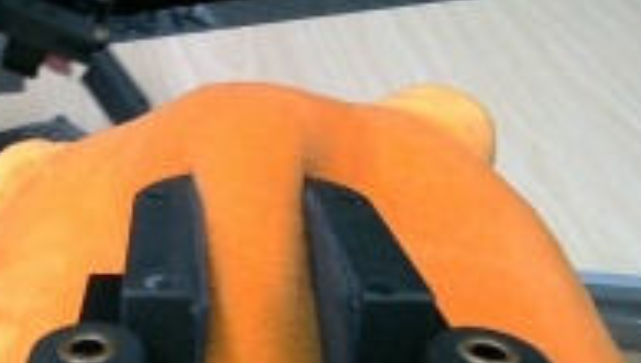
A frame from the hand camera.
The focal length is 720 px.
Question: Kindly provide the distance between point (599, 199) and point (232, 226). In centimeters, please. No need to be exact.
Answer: About 43 cm.

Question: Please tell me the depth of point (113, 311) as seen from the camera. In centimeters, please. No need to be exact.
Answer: About 8 cm.

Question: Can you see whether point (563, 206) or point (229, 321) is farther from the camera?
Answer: Point (563, 206).

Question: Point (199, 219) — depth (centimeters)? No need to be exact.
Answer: About 9 cm.

